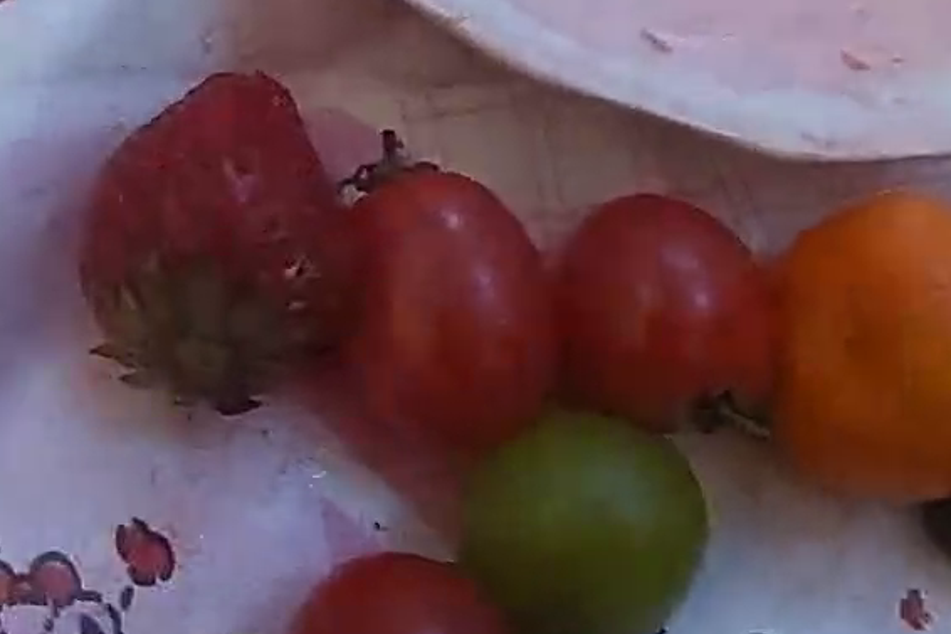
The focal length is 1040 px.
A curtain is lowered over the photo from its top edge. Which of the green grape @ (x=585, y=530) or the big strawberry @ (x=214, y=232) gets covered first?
The big strawberry
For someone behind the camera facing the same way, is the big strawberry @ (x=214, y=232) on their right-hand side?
No
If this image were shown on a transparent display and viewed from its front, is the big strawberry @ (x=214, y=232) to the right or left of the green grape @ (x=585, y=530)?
Left
